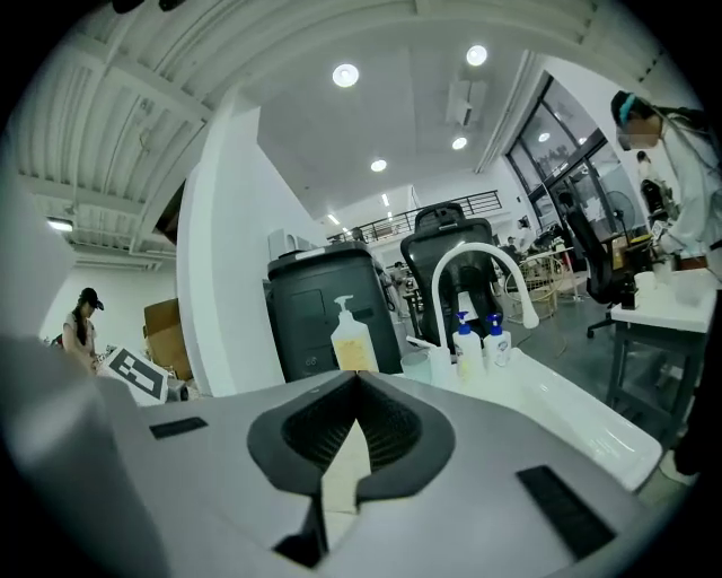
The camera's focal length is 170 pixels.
- Is it the case that the point at (491, 217) is closer to the camera than the point at (213, 186)? Return a boolean.
- false
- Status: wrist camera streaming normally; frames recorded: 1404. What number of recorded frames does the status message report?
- The status message reports 1404 recorded frames.
- Relative to the camera, is the yellow soap bottle near (353, 338) farther off than the big dark bin near (323, 305)? Return a boolean.
- false
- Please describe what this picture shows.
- A wide-angle view from a gripper shows a white sink with a faucet and pump bottles, a dark bin, a black office chair and people working in a bright indoor space.
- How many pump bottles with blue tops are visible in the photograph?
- Two bottles
- What distance is there between the big dark bin near (323, 305) and the yellow soap bottle near (353, 338), in centimeters? Use a full sentence.
- The straight-line distance between the big dark bin near (323, 305) and the yellow soap bottle near (353, 338) is 34.2 cm.
- distance from camera to the point at (454, 189), in centimeters? Use a full sentence.
- The range from the camera to the point at (454, 189) is 528.9 cm.
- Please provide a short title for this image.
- Gripper Facing a Workshop Sink
